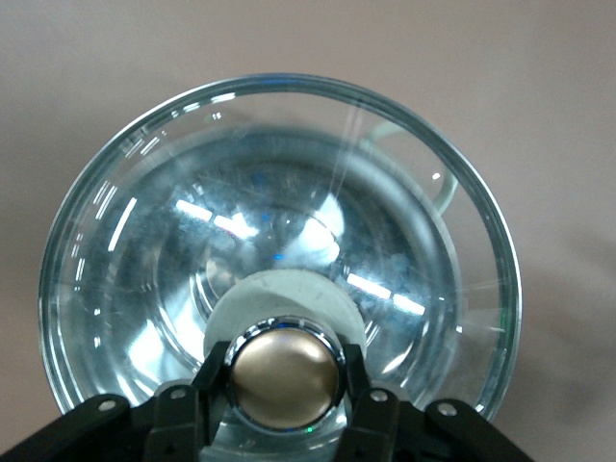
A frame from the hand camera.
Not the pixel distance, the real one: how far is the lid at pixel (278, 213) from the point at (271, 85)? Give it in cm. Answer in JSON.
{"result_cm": 7.2}
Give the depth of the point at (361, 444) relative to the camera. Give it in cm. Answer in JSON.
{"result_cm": 8.7}
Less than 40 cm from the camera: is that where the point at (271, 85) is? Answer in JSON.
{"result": true}
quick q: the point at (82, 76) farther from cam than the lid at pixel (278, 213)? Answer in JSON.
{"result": true}
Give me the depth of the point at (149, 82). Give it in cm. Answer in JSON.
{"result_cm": 31.4}
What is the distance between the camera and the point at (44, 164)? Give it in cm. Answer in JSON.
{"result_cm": 31.5}
